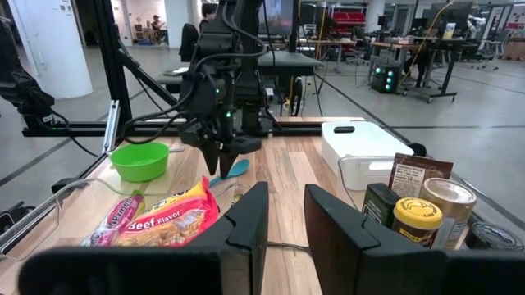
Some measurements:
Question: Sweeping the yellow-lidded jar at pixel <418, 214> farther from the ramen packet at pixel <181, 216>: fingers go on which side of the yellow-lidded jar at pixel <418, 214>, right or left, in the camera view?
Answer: left

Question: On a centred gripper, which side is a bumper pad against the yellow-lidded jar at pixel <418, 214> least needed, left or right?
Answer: left

